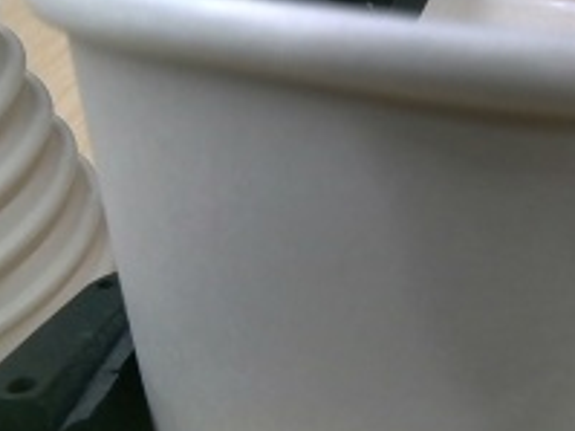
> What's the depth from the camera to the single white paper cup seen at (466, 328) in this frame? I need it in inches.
That's 1.7 inches.
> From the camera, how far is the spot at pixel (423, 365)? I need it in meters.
The depth is 0.046 meters.
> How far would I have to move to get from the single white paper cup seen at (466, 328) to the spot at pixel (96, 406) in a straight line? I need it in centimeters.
I'd say 4.5 centimeters.
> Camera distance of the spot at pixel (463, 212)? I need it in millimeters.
40 millimeters or so.
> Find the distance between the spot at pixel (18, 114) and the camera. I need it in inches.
Maybe 5.8 inches.
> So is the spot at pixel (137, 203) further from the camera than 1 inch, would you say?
yep
